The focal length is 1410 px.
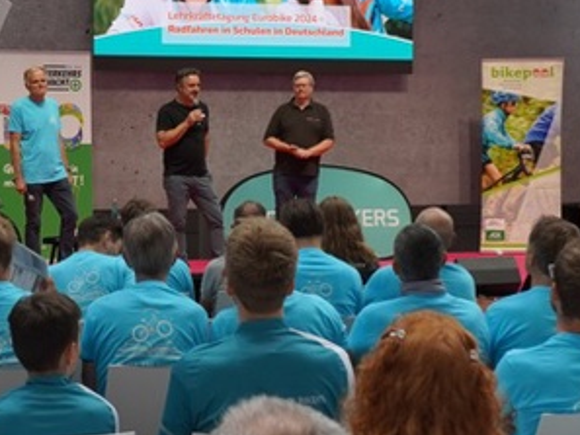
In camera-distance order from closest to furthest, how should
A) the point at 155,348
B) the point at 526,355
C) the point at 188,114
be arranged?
the point at 526,355 < the point at 155,348 < the point at 188,114

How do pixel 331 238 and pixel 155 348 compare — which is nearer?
pixel 155 348

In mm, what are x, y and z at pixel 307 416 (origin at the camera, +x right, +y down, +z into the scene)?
(23, 258, 1819)

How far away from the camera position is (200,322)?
452 centimetres

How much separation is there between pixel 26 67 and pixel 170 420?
25.1 feet

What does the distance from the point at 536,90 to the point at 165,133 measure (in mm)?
3376

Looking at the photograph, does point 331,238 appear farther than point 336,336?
Yes

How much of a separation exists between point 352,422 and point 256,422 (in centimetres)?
93

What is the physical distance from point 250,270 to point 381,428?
1043 mm

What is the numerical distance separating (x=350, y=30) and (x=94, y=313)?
23.9 ft

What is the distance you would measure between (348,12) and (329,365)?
816 centimetres

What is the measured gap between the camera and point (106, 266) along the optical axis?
5.51m

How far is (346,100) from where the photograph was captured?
11756mm

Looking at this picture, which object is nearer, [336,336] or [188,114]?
[336,336]

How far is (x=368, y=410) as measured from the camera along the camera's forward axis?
8.79 ft

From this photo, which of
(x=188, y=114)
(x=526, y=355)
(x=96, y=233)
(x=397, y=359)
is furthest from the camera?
(x=188, y=114)

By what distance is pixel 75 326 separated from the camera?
344 cm

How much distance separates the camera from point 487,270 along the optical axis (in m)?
8.74

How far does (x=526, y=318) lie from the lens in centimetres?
460

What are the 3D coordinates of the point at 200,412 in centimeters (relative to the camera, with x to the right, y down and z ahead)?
(-22, 48, 343)

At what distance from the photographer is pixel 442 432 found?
8.47 ft

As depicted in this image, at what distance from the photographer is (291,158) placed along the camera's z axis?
419 inches

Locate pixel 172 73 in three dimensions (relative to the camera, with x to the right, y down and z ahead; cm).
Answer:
(-93, -115, 1126)
